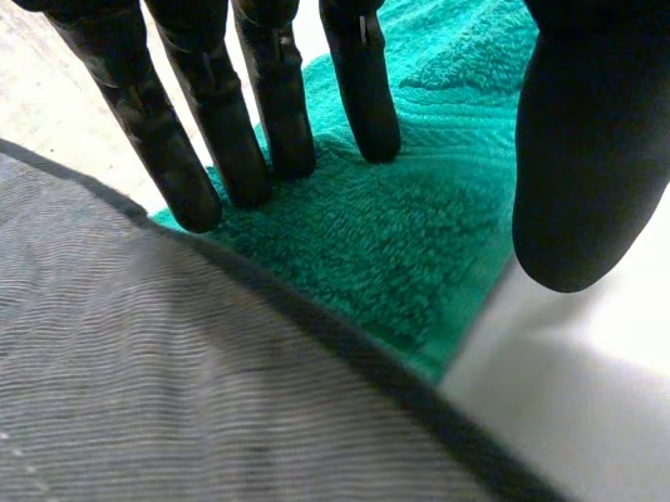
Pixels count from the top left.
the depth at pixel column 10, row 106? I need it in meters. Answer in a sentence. The camera is separated from pixel column 10, row 106 by 0.505 m.
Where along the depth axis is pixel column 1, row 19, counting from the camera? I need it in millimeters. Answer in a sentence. In camera coordinates, pixel column 1, row 19 has a depth of 496 mm.
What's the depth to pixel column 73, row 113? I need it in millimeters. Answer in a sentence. Measured from the camera, pixel column 73, row 113 is 537 mm away.
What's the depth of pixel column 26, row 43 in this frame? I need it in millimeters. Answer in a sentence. From the viewpoint of this photo, pixel column 26, row 43 is 509 mm away.
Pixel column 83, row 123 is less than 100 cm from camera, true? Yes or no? Yes
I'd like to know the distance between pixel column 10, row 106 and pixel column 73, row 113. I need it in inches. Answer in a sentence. The actual distance between pixel column 10, row 106 and pixel column 73, row 113 is close to 2.2 in.
